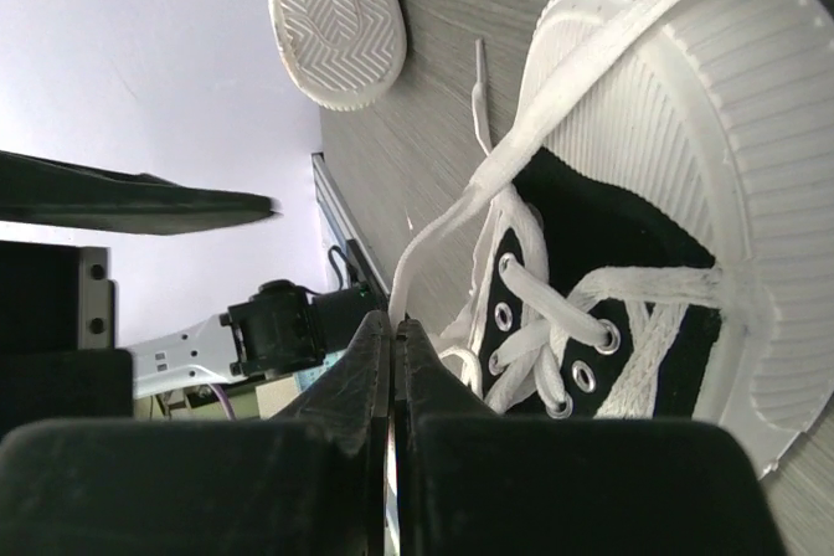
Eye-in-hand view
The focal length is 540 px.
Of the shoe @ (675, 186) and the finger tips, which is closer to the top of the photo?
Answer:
the shoe @ (675, 186)
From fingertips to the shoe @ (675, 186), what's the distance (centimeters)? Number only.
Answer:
8
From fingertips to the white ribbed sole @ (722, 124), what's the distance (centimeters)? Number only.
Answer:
9
